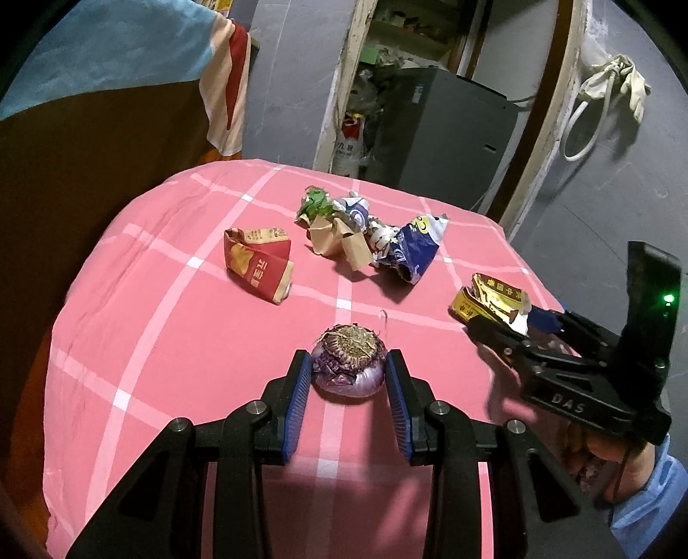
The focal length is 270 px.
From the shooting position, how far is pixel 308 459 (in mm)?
101

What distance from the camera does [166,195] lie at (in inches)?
6.95

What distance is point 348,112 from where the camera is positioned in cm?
139.3

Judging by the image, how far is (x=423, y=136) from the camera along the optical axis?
0.93m

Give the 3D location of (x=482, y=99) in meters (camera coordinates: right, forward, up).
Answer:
(0.592, 0.801, 0.824)

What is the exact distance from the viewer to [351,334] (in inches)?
4.77

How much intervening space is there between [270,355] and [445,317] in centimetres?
12.6

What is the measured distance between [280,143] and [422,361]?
0.67 m

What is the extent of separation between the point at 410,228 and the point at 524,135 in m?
0.93

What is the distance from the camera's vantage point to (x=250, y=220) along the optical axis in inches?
8.32

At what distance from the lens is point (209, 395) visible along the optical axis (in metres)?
0.11

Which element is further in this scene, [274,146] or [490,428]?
[274,146]

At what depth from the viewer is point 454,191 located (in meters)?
1.12

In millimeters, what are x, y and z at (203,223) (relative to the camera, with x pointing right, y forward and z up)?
(-114, 185, 53)

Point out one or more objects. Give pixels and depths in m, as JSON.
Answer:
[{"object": "red carton", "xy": [258, 265], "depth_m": 0.148}, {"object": "pink checked tablecloth", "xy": [172, 327], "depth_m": 0.122}, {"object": "grey cabinet", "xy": [443, 125], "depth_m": 0.890}]

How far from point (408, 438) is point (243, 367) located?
8.9 cm

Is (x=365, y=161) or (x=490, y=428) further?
(x=365, y=161)

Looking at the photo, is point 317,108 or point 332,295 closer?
point 332,295
